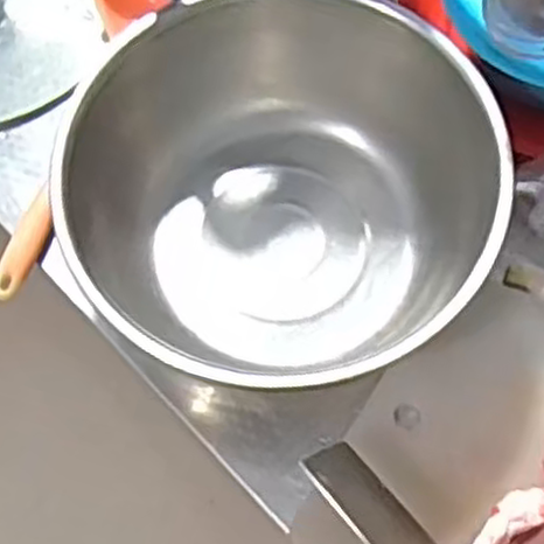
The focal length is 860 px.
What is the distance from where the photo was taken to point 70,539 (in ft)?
4.204

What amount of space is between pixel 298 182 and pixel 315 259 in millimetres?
71

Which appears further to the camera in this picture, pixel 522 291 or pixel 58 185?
pixel 522 291

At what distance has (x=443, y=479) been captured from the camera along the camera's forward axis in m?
0.580

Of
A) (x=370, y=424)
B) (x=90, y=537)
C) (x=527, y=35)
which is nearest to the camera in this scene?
(x=527, y=35)

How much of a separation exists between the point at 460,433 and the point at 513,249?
0.144 m

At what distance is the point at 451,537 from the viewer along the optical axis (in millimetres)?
556

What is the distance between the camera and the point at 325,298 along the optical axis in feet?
2.083

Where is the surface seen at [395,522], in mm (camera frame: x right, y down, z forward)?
(81, 164, 555)

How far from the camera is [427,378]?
23.94 inches

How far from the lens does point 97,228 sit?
0.607 m

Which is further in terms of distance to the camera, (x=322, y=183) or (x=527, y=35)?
(x=322, y=183)

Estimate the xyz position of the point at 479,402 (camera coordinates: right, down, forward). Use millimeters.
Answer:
(146, 92, 603)

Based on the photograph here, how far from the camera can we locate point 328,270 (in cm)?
64.3

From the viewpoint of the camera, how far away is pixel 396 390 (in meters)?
0.603

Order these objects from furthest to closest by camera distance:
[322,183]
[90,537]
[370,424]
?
[90,537], [322,183], [370,424]

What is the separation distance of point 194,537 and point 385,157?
2.689 ft

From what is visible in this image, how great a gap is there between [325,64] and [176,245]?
0.560ft

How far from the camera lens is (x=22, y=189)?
2.246 ft

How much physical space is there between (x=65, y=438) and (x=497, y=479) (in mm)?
882

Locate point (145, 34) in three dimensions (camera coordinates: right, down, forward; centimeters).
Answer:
(-8.8, -16.4, 60.3)

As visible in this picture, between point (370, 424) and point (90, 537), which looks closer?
point (370, 424)

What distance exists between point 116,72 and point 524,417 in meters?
0.370
